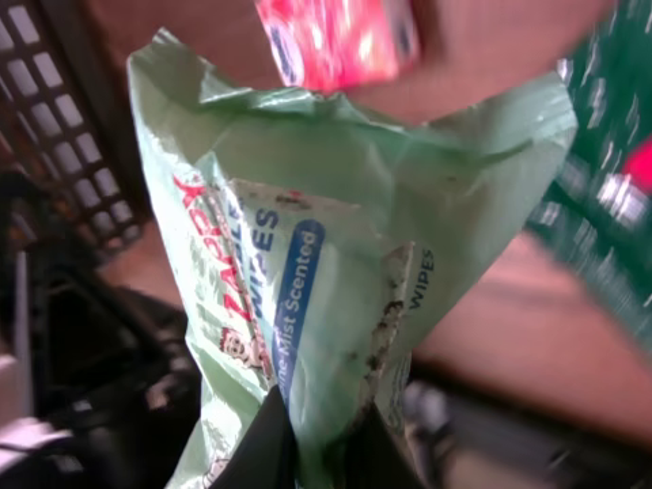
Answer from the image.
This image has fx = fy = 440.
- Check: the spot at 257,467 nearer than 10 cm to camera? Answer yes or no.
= Yes.
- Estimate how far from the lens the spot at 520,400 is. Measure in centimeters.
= 29.5
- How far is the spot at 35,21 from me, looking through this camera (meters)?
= 0.363
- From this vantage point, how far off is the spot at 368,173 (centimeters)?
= 8.5
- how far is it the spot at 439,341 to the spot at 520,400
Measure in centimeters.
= 6.4
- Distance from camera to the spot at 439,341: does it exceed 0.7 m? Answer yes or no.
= No.
